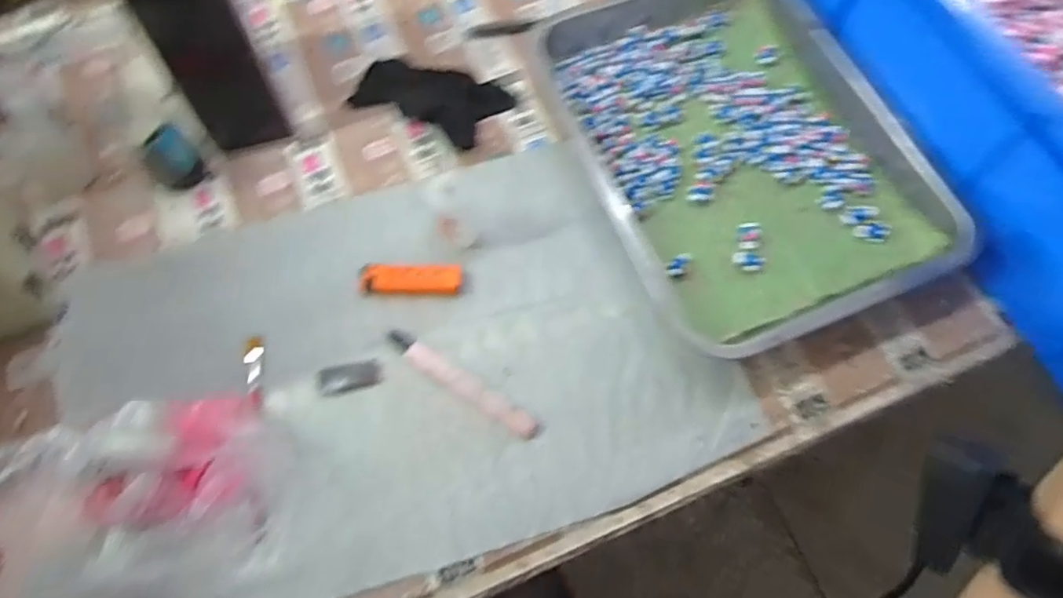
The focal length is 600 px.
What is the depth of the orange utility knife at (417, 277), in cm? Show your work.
Opposite edges: (359, 279), (463, 279)
True size across the line of sight ≈ 8.4 cm
Size in the image = 463 - 359 = 104 px
Depth = focal length * true size / size in the image = 600 * 8.4 / 104 = 48.5 cm
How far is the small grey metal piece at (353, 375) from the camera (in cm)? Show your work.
Opposite edges: (316, 384), (381, 371)
True size across the line of sight ≈ 5.1 cm
Size in the image = sqrt((381 - 316)^2 + (384 - 371)^2) = 66 px
Depth = focal length * true size / size in the image = 600 * 5.1 / 66 = 46.4 cm
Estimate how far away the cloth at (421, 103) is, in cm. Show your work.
Opposite edges: (374, 61), (503, 113)
True size across the line of sight ≈ 12.9 cm
Size in the image = sqrt((503 - 374)^2 + (113 - 61)^2) = 139 px
Depth = focal length * true size / size in the image = 600 * 12.9 / 139 = 55.7 cm
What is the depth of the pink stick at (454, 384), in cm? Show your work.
Opposite edges: (386, 333), (536, 432)
True size across the line of sight ≈ 13.7 cm
Size in the image = sqrt((536 - 386)^2 + (432 - 333)^2) = 180 px
Depth = focal length * true size / size in the image = 600 * 13.7 / 180 = 45.7 cm
